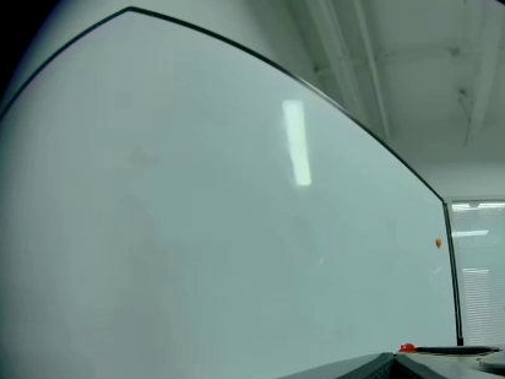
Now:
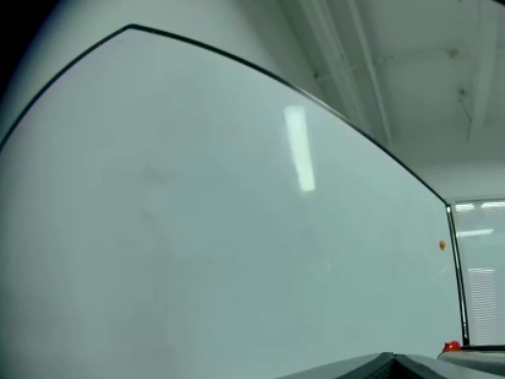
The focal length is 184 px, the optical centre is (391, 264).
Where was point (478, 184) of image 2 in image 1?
[475, 184]
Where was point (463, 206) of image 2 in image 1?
[460, 206]
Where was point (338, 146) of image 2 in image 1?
[337, 139]
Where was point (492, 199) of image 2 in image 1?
[488, 199]
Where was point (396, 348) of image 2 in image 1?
[390, 347]
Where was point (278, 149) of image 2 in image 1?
[275, 139]
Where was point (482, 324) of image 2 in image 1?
[476, 324]
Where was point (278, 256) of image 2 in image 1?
[271, 250]
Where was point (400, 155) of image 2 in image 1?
[398, 152]
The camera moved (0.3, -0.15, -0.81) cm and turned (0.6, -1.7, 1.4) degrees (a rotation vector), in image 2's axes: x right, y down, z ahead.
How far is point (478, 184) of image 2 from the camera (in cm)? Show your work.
In image 1: (475, 184)
Lens distortion: too large to triangulate
Depth: about 187.2 cm
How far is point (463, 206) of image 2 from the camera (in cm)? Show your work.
In image 1: (460, 206)
Lens distortion: too large to triangulate
Depth: about 185.4 cm
